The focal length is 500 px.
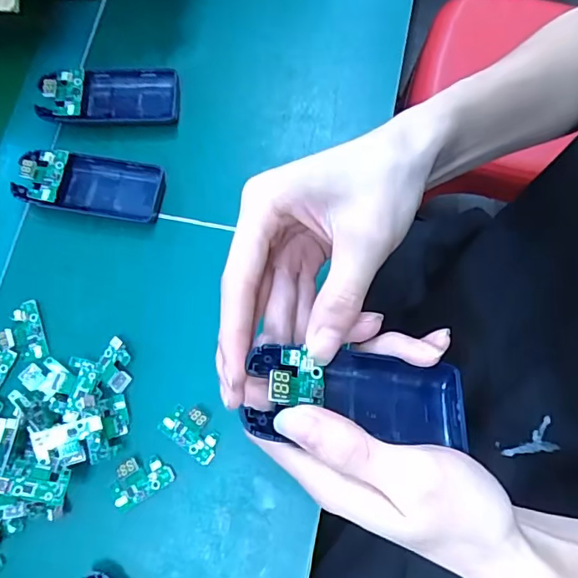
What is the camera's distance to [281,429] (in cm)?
20.3

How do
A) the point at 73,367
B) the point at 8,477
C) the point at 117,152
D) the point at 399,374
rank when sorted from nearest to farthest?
the point at 399,374 → the point at 8,477 → the point at 73,367 → the point at 117,152

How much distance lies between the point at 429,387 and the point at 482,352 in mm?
210

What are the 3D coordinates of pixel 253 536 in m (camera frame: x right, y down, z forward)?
(-0.022, 0.154, 0.311)

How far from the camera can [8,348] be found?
1.101 ft

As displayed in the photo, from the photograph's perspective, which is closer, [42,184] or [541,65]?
[541,65]

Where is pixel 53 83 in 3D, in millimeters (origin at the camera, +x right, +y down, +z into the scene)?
(-172, -150, 364)

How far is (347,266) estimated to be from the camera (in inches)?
8.45

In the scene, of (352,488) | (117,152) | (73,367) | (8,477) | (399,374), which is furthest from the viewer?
(117,152)

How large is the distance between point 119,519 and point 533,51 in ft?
1.261

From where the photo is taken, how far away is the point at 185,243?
14.11 inches

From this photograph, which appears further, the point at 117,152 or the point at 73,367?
the point at 117,152

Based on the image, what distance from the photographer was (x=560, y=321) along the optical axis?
0.351 metres

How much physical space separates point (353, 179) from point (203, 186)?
6.83 inches

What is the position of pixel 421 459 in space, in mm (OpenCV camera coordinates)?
(52, 67, 195)

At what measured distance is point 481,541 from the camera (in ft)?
0.661

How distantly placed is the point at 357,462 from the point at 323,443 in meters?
0.015

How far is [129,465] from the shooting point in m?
0.315

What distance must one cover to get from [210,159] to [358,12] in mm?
183

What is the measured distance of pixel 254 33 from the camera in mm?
406

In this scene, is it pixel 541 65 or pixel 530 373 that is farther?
pixel 530 373

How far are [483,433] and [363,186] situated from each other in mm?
296

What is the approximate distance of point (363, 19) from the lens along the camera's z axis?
412 millimetres
